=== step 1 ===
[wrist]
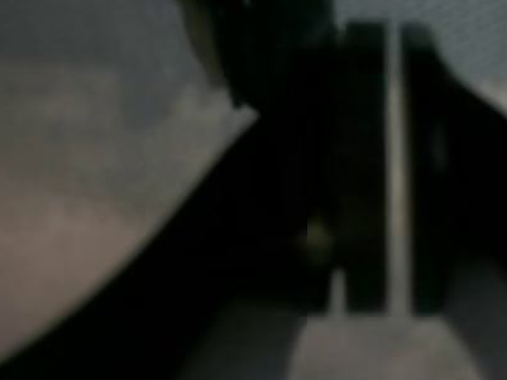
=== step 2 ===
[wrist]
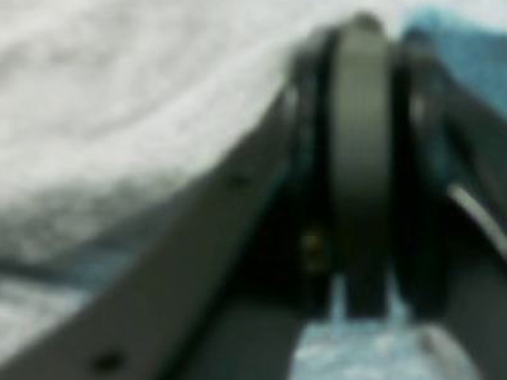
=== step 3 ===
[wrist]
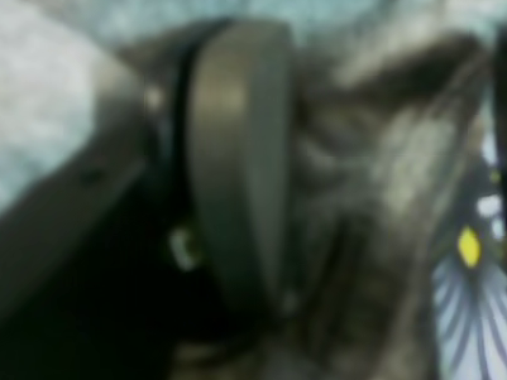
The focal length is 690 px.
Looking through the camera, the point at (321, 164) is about 104 mm away.
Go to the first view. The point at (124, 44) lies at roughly 707 mm from the camera.
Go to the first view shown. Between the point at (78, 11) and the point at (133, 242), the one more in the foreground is the point at (78, 11).
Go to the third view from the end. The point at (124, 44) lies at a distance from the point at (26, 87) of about 125 mm.
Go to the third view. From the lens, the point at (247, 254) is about 89 mm away.
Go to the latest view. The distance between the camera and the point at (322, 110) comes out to 105 mm.
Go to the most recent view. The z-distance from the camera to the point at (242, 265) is 90 mm.
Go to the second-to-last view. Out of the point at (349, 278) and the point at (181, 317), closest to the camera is the point at (181, 317).
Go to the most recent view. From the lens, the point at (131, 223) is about 84 mm away.
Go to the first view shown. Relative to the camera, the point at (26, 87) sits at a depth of 764 mm.
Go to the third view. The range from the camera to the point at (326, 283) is 101 mm.
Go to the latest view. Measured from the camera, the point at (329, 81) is 106 mm away.
